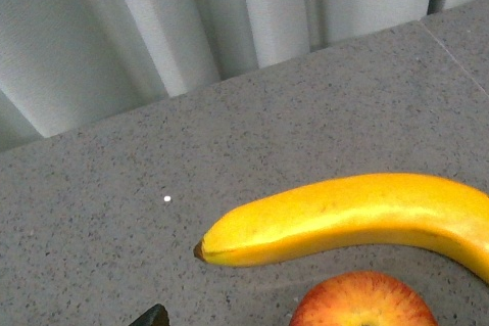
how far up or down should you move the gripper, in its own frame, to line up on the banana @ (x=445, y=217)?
down 3.1 cm
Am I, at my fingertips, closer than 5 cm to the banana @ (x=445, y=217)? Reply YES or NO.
NO
